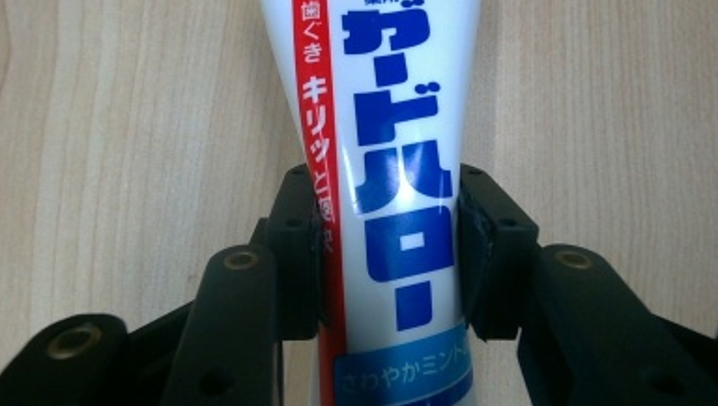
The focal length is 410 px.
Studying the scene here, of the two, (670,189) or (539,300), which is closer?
(539,300)

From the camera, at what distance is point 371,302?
3.27 inches

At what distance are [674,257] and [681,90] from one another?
0.053 m

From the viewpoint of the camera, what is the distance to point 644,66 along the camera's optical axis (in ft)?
0.429

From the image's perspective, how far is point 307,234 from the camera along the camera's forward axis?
0.255ft

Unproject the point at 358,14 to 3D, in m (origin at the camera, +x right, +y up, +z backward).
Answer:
(0.000, 0.038, -0.082)

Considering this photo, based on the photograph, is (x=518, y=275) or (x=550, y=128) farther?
(x=550, y=128)

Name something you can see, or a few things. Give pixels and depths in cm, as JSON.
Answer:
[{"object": "white toothpaste tube", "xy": [391, 165], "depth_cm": 8.4}]

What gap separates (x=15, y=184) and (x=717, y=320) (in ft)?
0.714

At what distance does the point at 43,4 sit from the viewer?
5.20 inches

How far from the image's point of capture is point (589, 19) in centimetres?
13.3

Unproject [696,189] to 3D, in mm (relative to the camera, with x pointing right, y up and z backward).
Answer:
(104, 4, -126)

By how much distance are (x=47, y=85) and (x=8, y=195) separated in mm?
37

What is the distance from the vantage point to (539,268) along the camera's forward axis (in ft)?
0.241

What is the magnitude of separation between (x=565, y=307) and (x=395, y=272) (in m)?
0.032

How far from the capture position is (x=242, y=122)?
0.128m

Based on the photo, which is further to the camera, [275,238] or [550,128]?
[550,128]

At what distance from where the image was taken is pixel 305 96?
8.5 cm
